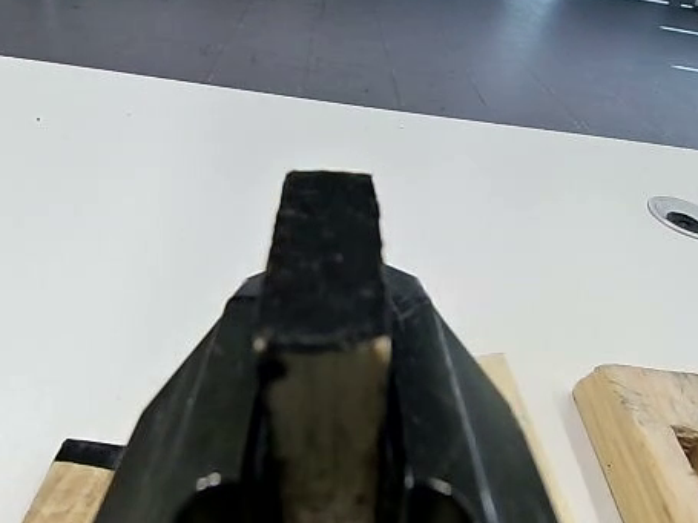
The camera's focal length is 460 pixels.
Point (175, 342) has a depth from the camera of 8.8 in.
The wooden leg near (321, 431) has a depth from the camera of 2.4 in.
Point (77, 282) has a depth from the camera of 9.5 in.
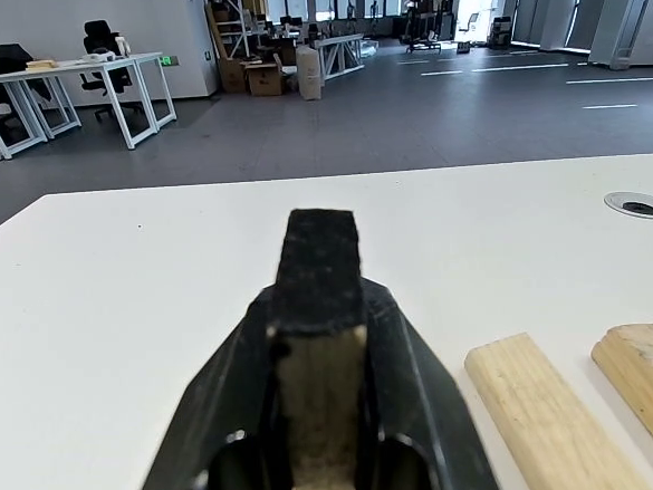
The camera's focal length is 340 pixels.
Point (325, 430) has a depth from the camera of 2.4 in.
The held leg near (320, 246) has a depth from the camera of 2.8 in.
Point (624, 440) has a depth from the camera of 5.5 in.
